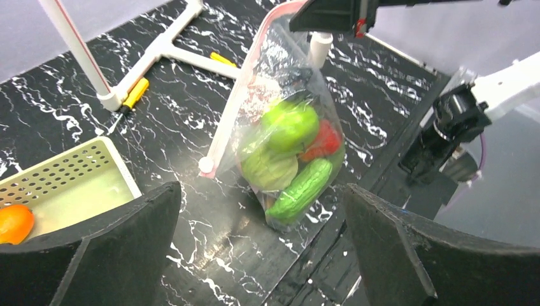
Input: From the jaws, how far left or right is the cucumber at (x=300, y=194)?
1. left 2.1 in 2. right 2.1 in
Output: 2
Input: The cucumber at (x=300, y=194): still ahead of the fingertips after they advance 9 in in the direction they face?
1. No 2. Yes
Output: 1
